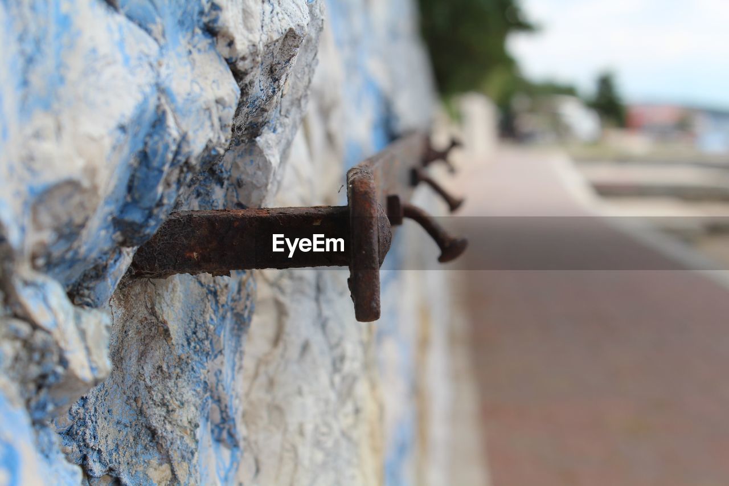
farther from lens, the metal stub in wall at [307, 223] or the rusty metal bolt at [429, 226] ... the rusty metal bolt
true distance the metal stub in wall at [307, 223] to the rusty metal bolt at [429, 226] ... 8 in
